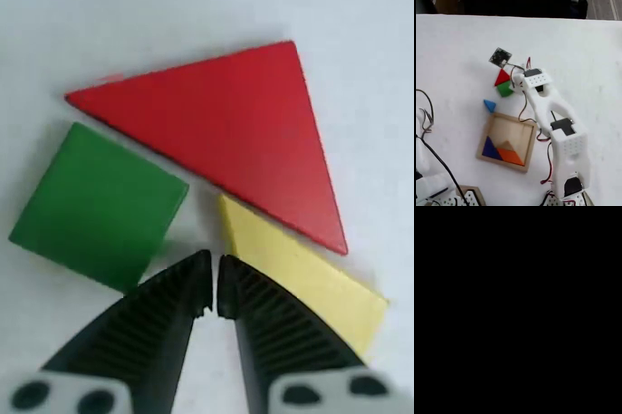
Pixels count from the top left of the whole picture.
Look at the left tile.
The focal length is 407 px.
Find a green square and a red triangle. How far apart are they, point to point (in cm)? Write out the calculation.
Green square: at (99, 201), depth ≈ 10.8 cm
Red triangle: at (225, 128), depth ≈ 11.7 cm
Offset across the image ≈ 3.9 cm
Depth offset = 11.7 - 10.8 = 0.9 cm
Total distance = √(offset across the image² + depth offset²) = √(3.9² + 0.9²) = 4.0 cm
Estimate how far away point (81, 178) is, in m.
0.11
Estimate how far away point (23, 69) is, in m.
0.11
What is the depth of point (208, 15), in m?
0.12
